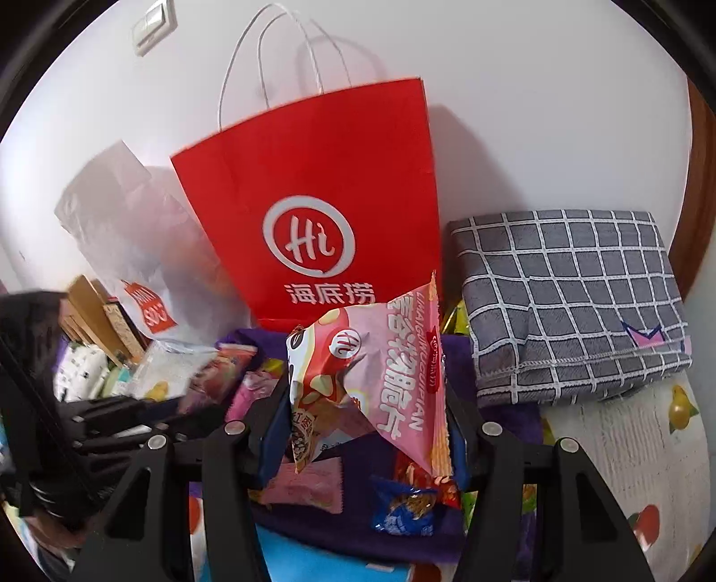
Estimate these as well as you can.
What is the true 3D distance from the red paper bag near [322, 188] to the folded grey checked cloth near [573, 304], in m? 0.27
What is the true 3D distance from the puffy pink chip packet near [372, 371] to the point at [262, 306], in m? 0.25
What is the true 3D distance from the point at [166, 344] to the point at [498, 287], in m? 0.49
